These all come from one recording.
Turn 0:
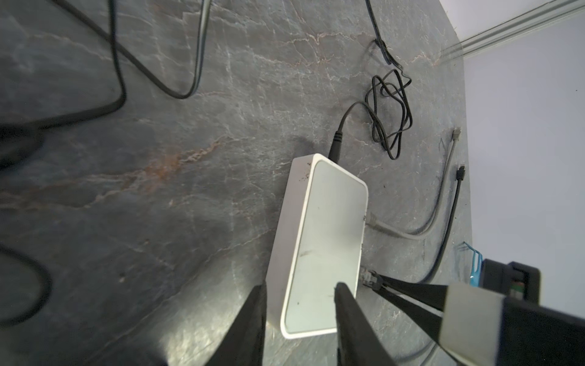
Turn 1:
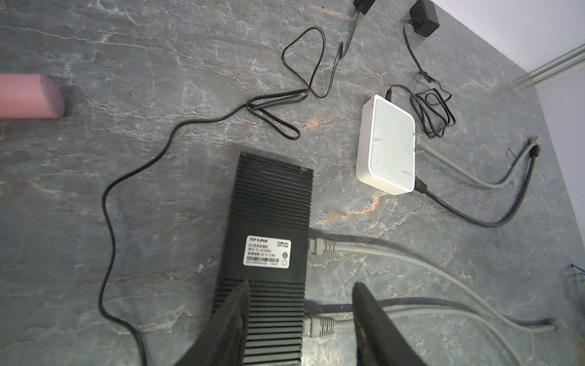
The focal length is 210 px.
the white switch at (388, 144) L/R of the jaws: Right.
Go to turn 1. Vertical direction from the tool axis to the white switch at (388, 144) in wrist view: Up.
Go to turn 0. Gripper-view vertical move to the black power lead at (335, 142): Up.
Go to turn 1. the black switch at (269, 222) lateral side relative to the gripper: Left.
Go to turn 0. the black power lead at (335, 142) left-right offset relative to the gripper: 3 centimetres to the right.
